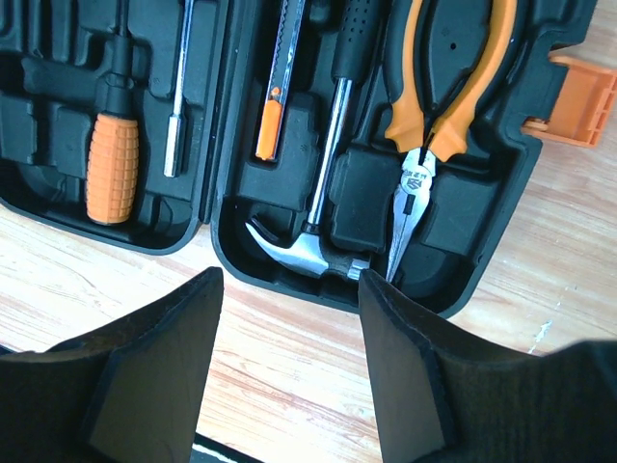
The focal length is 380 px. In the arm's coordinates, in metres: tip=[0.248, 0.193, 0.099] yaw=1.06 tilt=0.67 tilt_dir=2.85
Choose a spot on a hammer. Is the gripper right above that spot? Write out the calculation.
Hammer: at (309, 256)
Spot straight below the gripper: (312, 241)
Offset right in the picture ~ -0.002 m
Offset up in the picture ~ -0.008 m
Picture right, in the arm's axes = (cos(yaw), sin(yaw)) = (cos(1.06), sin(1.06)) = (0.489, 0.872)
Picture up, in the arm's axes = (-sin(yaw), cos(yaw)) = (-0.872, 0.489)
Move = offset right * picture right + offset up * picture up = -0.002 * (0.489, 0.872) + (-0.008) * (-0.872, 0.489) = (0.006, -0.006) m
Target = tip + move = (0.248, 0.193) + (0.006, -0.006) = (0.254, 0.187) m
Distance to move = sqrt(0.006**2 + (-0.006)**2) = 0.008 m
Lined up (within 0.02 m)? 0.008 < 0.02, so yes
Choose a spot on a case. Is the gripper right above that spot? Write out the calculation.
Case: at (56, 43)
Spot straight below the gripper: (312, 241)
Offset right in the picture ~ -0.143 m
Offset up in the picture ~ 0.107 m
Picture right, in the arm's axes = (cos(yaw), sin(yaw)) = (cos(1.06), sin(1.06)) = (0.489, 0.872)
Picture up, in the arm's axes = (-sin(yaw), cos(yaw)) = (-0.872, 0.489)
Move = offset right * picture right + offset up * picture up = -0.143 * (0.489, 0.872) + 0.107 * (-0.872, 0.489) = (-0.163, -0.072) m
Target = tip + move = (0.248, 0.193) + (-0.163, -0.072) = (0.085, 0.121) m
Distance to move = sqrt((-0.163)**2 + (-0.072)**2) = 0.178 m
Lined up (within 0.02 m)? 0.178 >= 0.02, so no
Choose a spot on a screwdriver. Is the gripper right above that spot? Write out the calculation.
Screwdriver: at (114, 144)
Spot straight below the gripper: (312, 241)
Offset right in the picture ~ -0.111 m
Offset up in the picture ~ 0.053 m
Picture right, in the arm's axes = (cos(yaw), sin(yaw)) = (cos(1.06), sin(1.06)) = (0.489, 0.872)
Picture up, in the arm's axes = (-sin(yaw), cos(yaw)) = (-0.872, 0.489)
Move = offset right * picture right + offset up * picture up = -0.111 * (0.489, 0.872) + 0.053 * (-0.872, 0.489) = (-0.100, -0.071) m
Target = tip + move = (0.248, 0.193) + (-0.100, -0.071) = (0.148, 0.122) m
Distance to move = sqrt((-0.100)**2 + (-0.071)**2) = 0.123 m
Lined up (within 0.02 m)? 0.123 >= 0.02, so no
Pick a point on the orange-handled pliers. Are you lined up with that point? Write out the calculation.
Orange-handled pliers: at (446, 140)
Spot straight below the gripper: (312, 241)
Offset right in the picture ~ 0.066 m
Offset up in the picture ~ 0.054 m
Picture right, in the arm's axes = (cos(yaw), sin(yaw)) = (cos(1.06), sin(1.06)) = (0.489, 0.872)
Picture up, in the arm's axes = (-sin(yaw), cos(yaw)) = (-0.872, 0.489)
Move = offset right * picture right + offset up * picture up = 0.066 * (0.489, 0.872) + 0.054 * (-0.872, 0.489) = (-0.015, 0.084) m
Target = tip + move = (0.248, 0.193) + (-0.015, 0.084) = (0.233, 0.277) m
Distance to move = sqrt((-0.015)**2 + 0.084**2) = 0.085 m
Lined up (within 0.02 m)? 0.085 >= 0.02, so no
